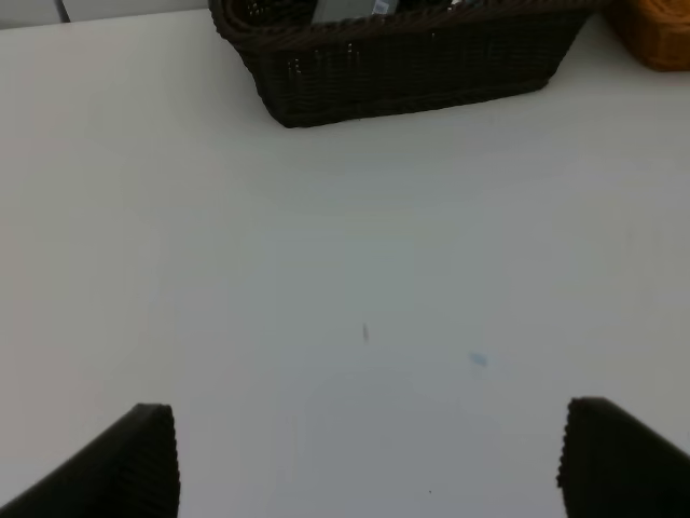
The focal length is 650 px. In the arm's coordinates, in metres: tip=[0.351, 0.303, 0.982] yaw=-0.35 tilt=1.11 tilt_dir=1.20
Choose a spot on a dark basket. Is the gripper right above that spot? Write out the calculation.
Dark basket: pixel (410, 65)
Spot straight below the gripper: below the image
Gap right in the image ≈ 0.056 m
Gap up in the image ≈ 0.395 m
Image right, in the arm's axes = (cos(yaw), sin(yaw)) = (cos(-0.35), sin(-0.35)) = (0.939, -0.343)
Image up, in the arm's axes = (-sin(yaw), cos(yaw)) = (0.343, 0.939)
Move = gap right × image right + gap up × image up = 0.056 × (0.939, -0.343) + 0.395 × (0.343, 0.939) = (0.188, 0.352) m
Goal = tip + move = (0.351, 0.303) + (0.188, 0.352) = (0.539, 0.655) m
Distance to move = √(0.188² + 0.352²) = 0.399 m
Lined up (within 0.02 m)? 0.399 ≥ 0.02, so no
